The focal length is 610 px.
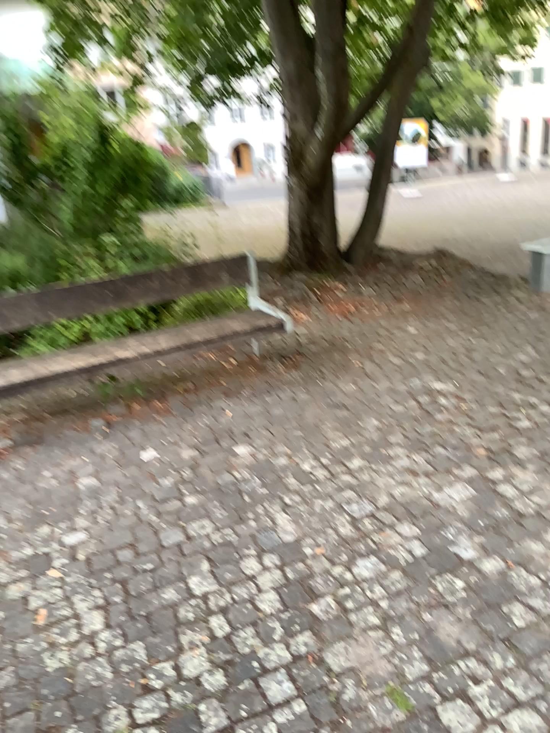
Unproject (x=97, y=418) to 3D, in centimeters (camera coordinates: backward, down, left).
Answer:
(-353, 31, 103)

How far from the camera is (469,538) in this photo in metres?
2.25

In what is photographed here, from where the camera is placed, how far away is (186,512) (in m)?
2.55

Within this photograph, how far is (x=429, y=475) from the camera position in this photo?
8.76ft

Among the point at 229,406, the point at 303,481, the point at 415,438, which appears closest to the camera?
the point at 303,481

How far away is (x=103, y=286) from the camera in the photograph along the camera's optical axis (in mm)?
3820

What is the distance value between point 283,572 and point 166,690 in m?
0.58

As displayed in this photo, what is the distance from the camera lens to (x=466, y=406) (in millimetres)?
3297

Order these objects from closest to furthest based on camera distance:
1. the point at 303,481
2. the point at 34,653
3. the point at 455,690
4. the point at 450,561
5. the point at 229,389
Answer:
1. the point at 455,690
2. the point at 34,653
3. the point at 450,561
4. the point at 303,481
5. the point at 229,389

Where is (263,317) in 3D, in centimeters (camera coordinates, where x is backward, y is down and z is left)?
(-392, -30, 8)

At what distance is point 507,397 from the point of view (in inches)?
132

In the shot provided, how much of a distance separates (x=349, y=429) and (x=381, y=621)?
4.35 ft

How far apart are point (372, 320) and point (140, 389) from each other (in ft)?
6.60

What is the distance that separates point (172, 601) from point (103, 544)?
0.47 meters

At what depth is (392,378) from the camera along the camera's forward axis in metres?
3.77

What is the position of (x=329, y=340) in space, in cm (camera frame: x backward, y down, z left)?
(-451, -17, -39)

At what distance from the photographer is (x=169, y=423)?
3.39m

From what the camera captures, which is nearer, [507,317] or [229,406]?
[229,406]

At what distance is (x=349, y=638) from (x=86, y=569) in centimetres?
101

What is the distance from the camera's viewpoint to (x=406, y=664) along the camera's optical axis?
1751 mm

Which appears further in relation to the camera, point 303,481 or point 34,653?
point 303,481

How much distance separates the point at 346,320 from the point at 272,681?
11.6 feet
